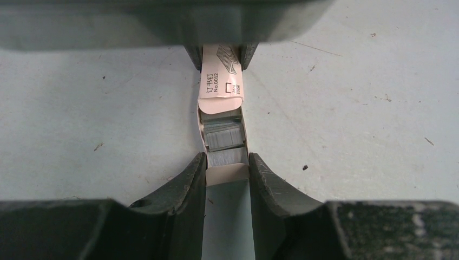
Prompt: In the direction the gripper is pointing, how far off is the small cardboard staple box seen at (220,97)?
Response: 28 mm ahead.

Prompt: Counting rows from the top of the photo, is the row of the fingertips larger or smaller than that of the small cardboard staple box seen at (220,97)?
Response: The row number is larger for the fingertips.

